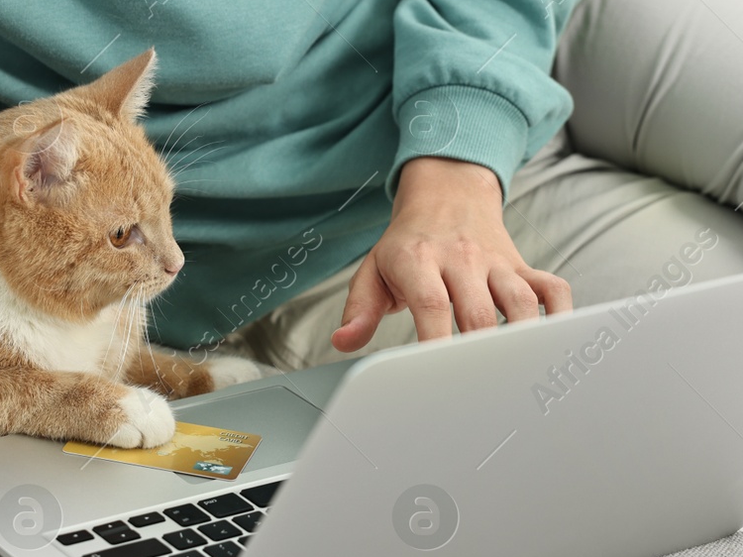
which of the laptop at (447, 464) and the ribbed sleeve cuff at (462, 131) does the camera see from farther away
the ribbed sleeve cuff
Judging from the image, how far is the laptop at (447, 464) from the gold credit card at (184, 452)? No need to be exact.
20 centimeters
What's the real length of the gold credit card, longest dimension? No need to be exact.
8 centimeters
Which object, the laptop keyboard or the gold credit card, has more distance to the camera?
the gold credit card
